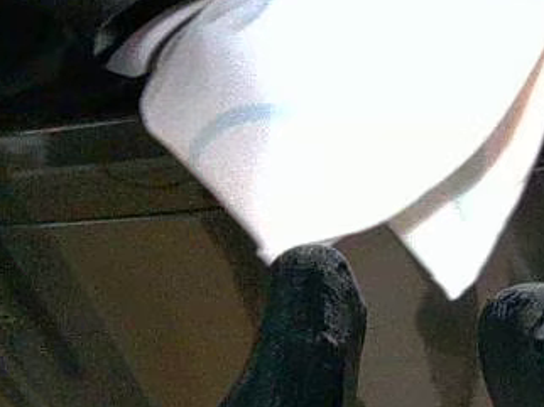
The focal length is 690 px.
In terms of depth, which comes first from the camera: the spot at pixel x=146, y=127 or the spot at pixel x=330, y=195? the spot at pixel x=330, y=195
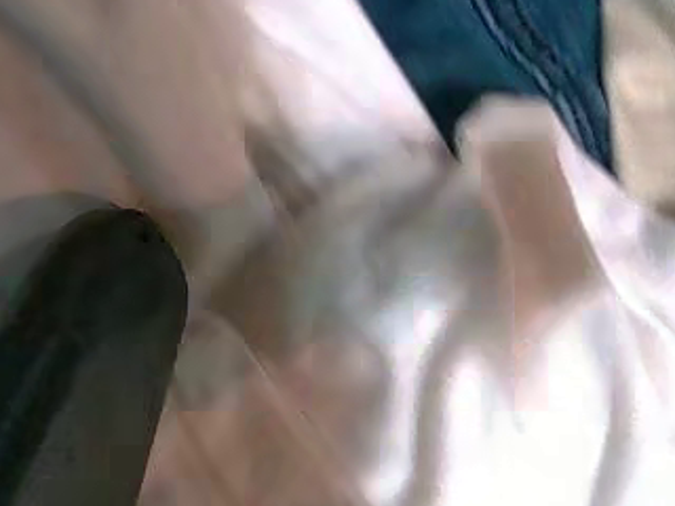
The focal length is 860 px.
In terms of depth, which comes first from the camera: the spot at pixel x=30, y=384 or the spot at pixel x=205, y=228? the spot at pixel x=30, y=384
